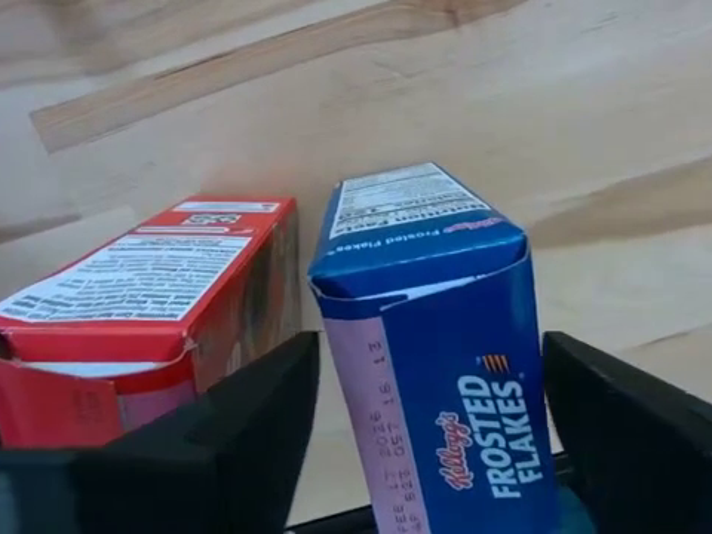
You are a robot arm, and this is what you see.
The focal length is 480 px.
i need the depth for the blue box at (433,341)
Options: 5.0 inches | 3.4 inches
=> 3.4 inches
dist the blue box at (433,341) to the red box at (138,321)?
Options: 0.3 inches | 1.1 inches | 2.2 inches | 0.6 inches
=> 2.2 inches
For this image, determine the depth of the red box at (138,321).
Options: 3.7 inches | 1.8 inches
=> 3.7 inches
Depth comparison between pixel (466,337) and pixel (310,48): which is farther?
Options: pixel (310,48) | pixel (466,337)
=> pixel (310,48)
Tell which is farther away: pixel (229,401) or pixel (276,114).
Options: pixel (229,401) | pixel (276,114)
=> pixel (276,114)
what's the real distance pixel (402,114) to pixel (324,174)
Options: 0.7 inches | 1.6 inches
=> 1.6 inches
Let me know the depth of pixel (402,114).
Options: 7.7 inches | 5.3 inches | 2.5 inches | 3.6 inches
=> 7.7 inches
Please report the distance between the lens and pixel (668,333).
Options: 6.0 inches | 8.8 inches
=> 8.8 inches
